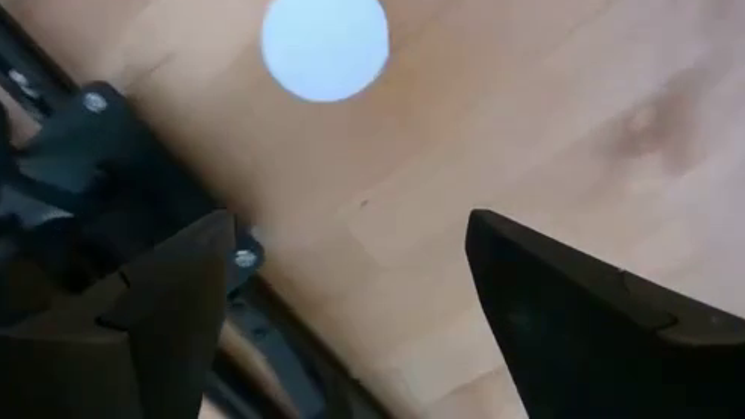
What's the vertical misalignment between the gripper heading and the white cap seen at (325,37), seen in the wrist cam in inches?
up: 1.4 inches

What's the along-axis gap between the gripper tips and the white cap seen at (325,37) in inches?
2.9 inches

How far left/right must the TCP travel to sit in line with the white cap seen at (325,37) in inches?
left: 0.1 inches

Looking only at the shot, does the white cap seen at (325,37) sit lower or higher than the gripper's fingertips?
higher

